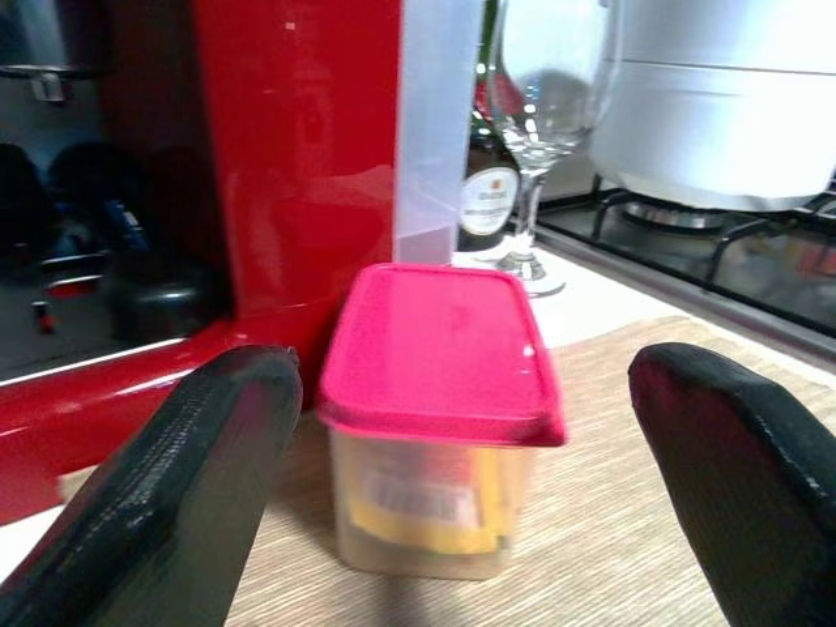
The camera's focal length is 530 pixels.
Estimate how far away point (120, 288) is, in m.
0.20
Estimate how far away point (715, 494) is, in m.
0.07
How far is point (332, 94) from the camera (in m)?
0.18
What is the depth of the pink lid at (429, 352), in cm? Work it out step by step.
Real span: about 6.7 cm
Edges: (330, 347), (549, 360)
Span in pixels = sqrt((549 - 330)^2 + (360 - 347)^2) = 219 px
Depth = focal length * real span / span in pixels = 530 * 6.7 / 219 = 16.2 cm
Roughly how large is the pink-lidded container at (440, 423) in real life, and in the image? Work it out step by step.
Real span: about 11.1 cm
Edges: (432, 577), (450, 268)
Span in pixels = sqrt((450 - 432)^2 + (577 - 268)^2) = 310 px
